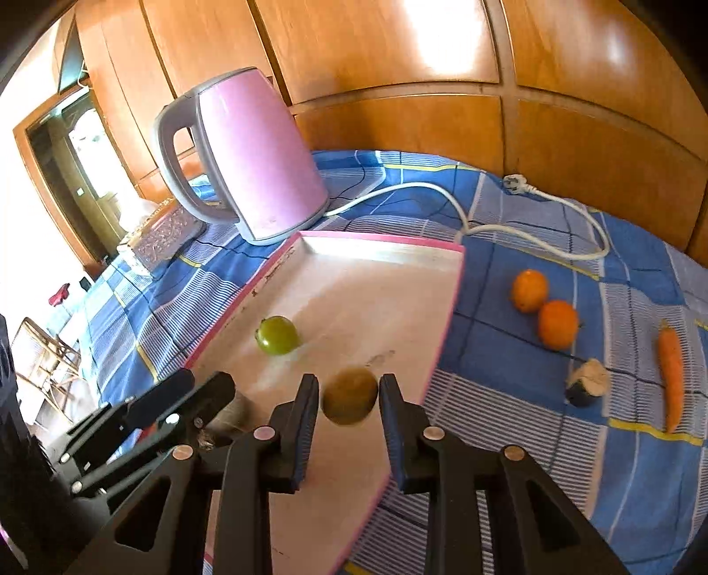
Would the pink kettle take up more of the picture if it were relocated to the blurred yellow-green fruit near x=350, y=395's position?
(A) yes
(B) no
A
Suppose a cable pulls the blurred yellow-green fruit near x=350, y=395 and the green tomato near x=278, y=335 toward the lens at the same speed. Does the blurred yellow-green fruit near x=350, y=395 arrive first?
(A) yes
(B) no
A
